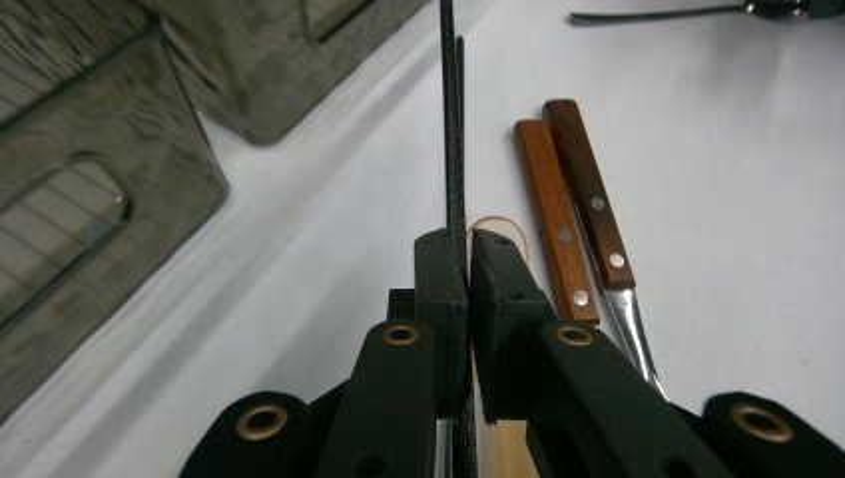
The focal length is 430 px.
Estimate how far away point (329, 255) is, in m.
0.17
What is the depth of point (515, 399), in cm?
7.9
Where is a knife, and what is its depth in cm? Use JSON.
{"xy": [561, 114], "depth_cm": 20.4}
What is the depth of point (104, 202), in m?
0.12
